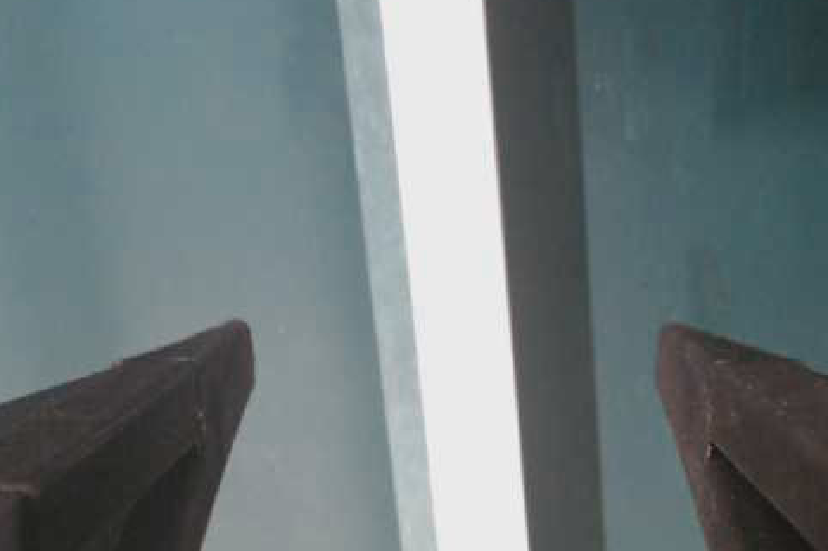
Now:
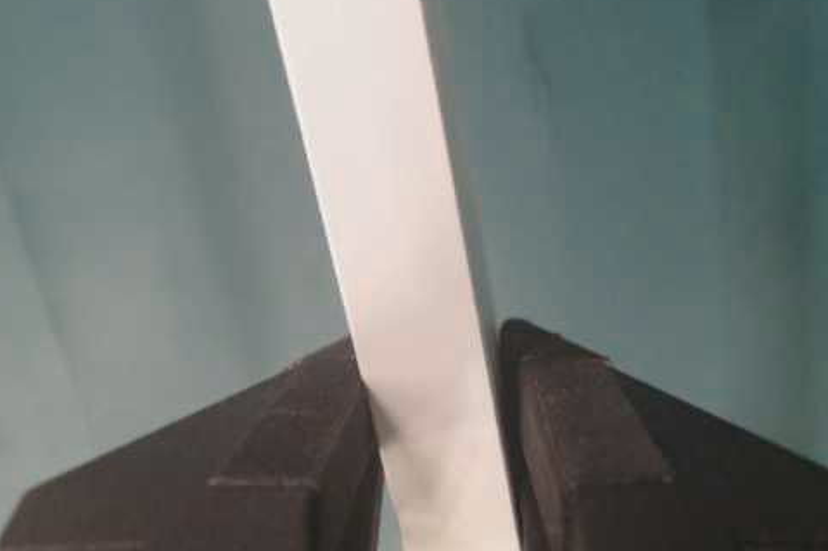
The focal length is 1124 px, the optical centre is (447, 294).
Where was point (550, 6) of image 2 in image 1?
[757, 236]
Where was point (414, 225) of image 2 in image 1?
moved
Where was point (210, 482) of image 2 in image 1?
on the gripper
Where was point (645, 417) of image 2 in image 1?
on the gripper
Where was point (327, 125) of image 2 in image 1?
moved
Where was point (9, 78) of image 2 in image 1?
out of view
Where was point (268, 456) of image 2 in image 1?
on the gripper
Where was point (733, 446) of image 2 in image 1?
on the gripper
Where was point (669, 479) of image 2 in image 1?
on the gripper
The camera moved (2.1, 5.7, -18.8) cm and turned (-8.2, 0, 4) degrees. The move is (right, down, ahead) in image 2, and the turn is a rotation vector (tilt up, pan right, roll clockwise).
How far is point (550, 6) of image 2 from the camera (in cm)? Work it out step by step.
In image 1: (757, 236)
Lens distortion: small
With the camera's turn undone = (757, 236) rotated by (8.2, 0, -4) degrees = (752, 50)
Shift in x = 752 - 550 = 202 px
Pixels from centre = 752 - 447 = 305 px
Depth = (focal length * move right - pixels from centre * move ahead) / shift = (1124 * 2.1 - 305 * (-18.8)) / 202 = (2360.4 - (-5734)) / 202 = 8094.4 / 202 = 40.1 cm
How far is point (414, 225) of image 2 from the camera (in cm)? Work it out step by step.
In image 1: it moved, so can't triangulate
Depth by eye ~ 11.4 cm
